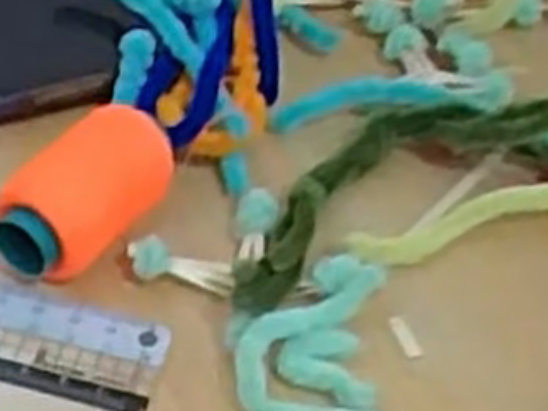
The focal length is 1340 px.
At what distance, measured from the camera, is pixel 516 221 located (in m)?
0.380

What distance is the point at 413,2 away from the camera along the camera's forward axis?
43.4 centimetres

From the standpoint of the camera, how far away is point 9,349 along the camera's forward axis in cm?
33.2

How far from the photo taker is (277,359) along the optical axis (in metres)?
0.334

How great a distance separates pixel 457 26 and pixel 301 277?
12.3 centimetres

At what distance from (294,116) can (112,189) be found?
82 millimetres

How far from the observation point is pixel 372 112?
404mm

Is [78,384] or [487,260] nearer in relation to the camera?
[78,384]

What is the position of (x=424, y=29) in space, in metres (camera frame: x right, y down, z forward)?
(0.047, -0.055, 0.434)

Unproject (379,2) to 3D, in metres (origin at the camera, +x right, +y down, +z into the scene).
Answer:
(0.033, -0.064, 0.436)

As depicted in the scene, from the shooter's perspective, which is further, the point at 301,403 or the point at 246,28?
the point at 246,28

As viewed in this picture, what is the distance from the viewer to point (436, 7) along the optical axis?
0.434 meters

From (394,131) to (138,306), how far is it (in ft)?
0.315

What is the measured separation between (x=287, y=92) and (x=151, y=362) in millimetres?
109

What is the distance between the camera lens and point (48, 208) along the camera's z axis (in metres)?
0.332

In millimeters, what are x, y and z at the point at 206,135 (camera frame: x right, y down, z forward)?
(-19, -20, 377)

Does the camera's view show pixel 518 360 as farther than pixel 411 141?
No

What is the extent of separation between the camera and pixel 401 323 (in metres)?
0.353

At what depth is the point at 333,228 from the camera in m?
0.368

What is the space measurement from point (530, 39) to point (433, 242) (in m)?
0.106

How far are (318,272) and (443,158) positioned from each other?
66 millimetres
